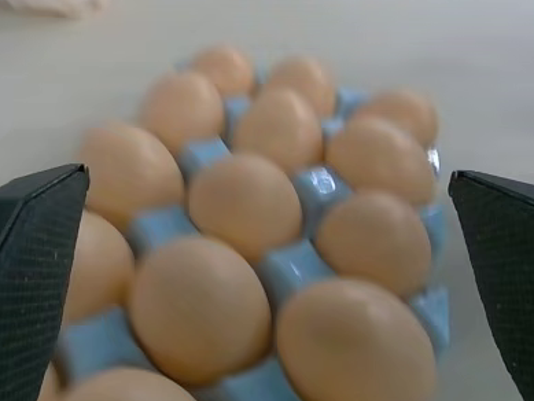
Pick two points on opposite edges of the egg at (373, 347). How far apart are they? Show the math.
Real size ≈ 3.7 cm
Edges: (301, 396), (416, 319)
Size in the image = √((416 − 301)² + (396 − 319)²) = 138 px
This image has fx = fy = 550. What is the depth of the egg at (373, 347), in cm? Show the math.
Distance from the camera = focal length × real size ÷ size in the image = 550 × 3.7 ÷ 138 = 14.7 cm
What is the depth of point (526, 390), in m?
0.08
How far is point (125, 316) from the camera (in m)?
0.16
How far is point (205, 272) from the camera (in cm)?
15.2
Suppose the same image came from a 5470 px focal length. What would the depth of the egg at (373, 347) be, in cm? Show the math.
Distance from the camera = focal length × real size ÷ size in the image = 5470 × 3.7 ÷ 138 = 146.7 cm
